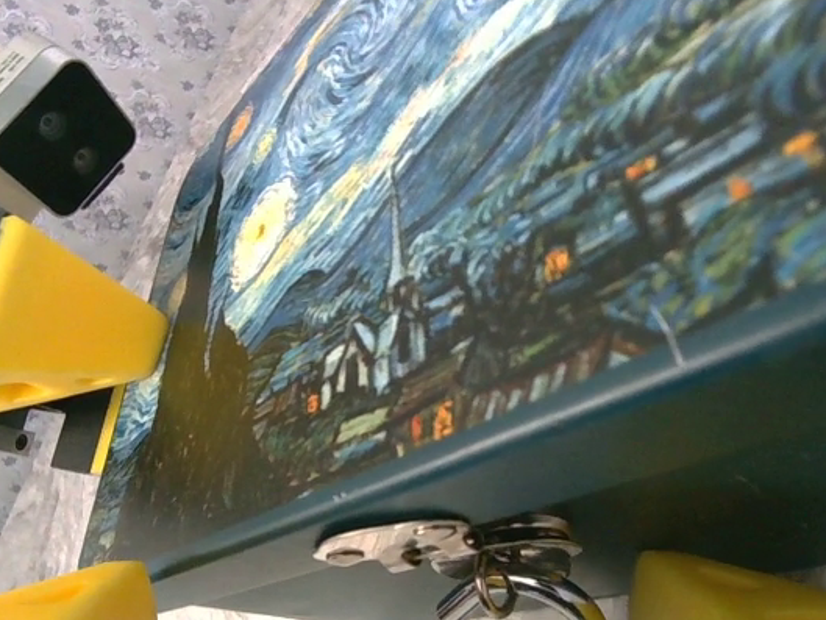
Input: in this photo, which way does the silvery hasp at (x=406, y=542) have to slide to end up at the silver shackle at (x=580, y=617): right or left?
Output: right
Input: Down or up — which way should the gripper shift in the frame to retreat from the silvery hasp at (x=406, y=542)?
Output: down
